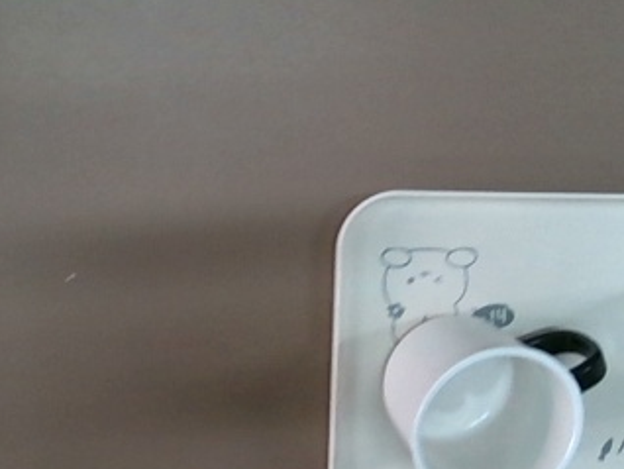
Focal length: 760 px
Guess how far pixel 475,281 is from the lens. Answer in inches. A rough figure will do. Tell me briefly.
Approximately 19 in.
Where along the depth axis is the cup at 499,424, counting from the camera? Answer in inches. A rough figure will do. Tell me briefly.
Depth: 19 in.
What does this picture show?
It shows a white cup with a black handle on a pale, decorated tray resting on a brownish-grey surface.
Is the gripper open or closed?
Can't tell; no gripper is visible.
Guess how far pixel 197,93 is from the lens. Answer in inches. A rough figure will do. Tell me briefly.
Estimated at 17 in.
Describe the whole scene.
A white cup with a black handle lies on its side on a pale tray with rounded corners, at the lower right of the view. The tray has a simple line drawing of an animal with round ears, partly covered by the cup. The rest of the view is a plain brownish-grey surface with a tiny light speck on the left.
